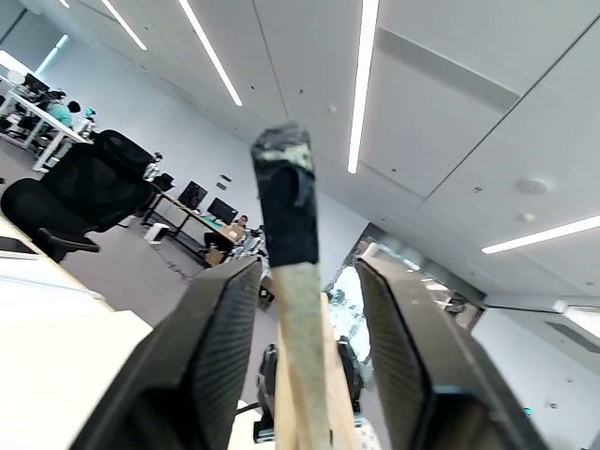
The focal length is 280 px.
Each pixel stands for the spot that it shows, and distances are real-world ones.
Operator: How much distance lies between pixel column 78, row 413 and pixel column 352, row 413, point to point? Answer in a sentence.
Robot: That's roughly 39.3 cm.
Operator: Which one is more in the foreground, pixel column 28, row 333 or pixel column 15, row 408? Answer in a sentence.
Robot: It looks like pixel column 15, row 408 is nearer.
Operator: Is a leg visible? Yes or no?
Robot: yes
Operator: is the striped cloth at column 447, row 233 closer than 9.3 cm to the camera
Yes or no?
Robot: I can't answer that: there isn't a striped cloth in the photo.
